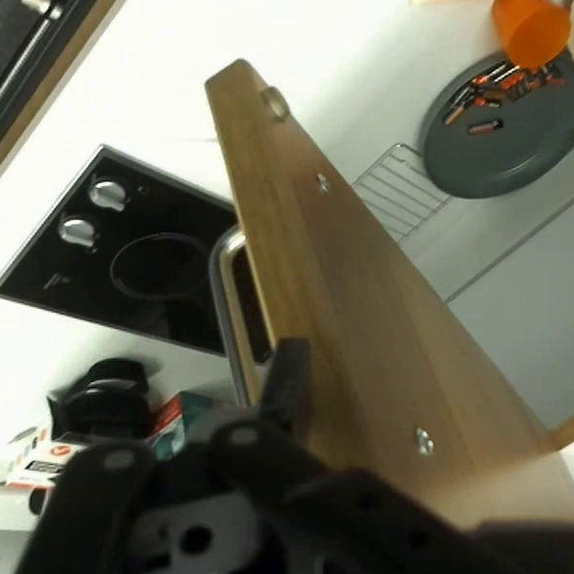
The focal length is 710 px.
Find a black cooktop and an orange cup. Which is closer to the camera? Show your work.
Black cooktop: at (108, 268), depth ~ 100.6 cm
Orange cup: at (528, 17), depth ~ 80.6 cm
Compare the depths: 80.6 < 100.6
Answer: orange cup
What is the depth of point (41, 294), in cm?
101.1
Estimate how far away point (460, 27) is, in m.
0.868
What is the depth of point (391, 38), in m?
0.853
